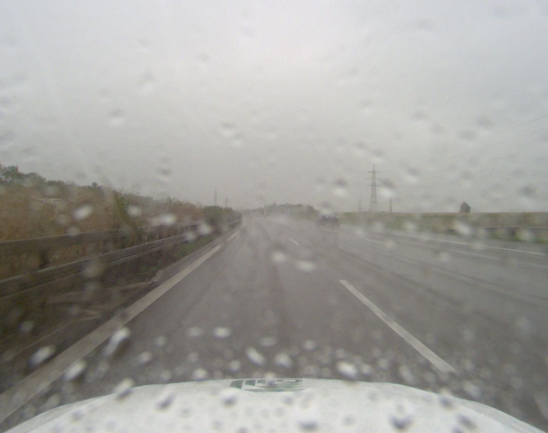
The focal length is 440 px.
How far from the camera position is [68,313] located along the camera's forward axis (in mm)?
6545

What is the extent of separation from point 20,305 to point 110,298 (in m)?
3.12

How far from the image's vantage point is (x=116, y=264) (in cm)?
994

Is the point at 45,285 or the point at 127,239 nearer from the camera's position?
the point at 45,285

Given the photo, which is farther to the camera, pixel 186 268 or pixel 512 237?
pixel 512 237

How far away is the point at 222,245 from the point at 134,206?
1032 cm

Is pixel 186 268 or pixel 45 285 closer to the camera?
pixel 45 285

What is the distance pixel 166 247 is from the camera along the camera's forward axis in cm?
1252

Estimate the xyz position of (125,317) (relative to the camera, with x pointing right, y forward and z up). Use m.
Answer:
(-2.22, 6.59, -1.49)

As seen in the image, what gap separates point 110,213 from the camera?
1030 centimetres

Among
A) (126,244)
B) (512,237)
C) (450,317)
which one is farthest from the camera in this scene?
(512,237)

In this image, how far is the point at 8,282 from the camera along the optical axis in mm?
5223

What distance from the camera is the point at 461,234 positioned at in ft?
103

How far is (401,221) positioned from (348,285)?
149ft

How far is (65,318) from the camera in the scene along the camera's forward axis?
6.02 metres

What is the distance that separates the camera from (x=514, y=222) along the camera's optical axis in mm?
26418

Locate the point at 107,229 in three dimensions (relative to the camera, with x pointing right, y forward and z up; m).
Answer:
(-4.13, 10.90, -0.32)

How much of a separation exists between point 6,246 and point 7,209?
1.56ft

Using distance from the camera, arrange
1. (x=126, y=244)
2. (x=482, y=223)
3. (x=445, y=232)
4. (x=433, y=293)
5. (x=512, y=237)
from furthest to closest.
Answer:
(x=445, y=232), (x=482, y=223), (x=512, y=237), (x=126, y=244), (x=433, y=293)

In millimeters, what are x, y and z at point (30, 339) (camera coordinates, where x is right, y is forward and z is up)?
(-2728, 4900, -1357)

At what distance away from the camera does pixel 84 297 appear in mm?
8479

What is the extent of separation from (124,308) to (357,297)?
13.1 ft

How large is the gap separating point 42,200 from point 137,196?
434cm
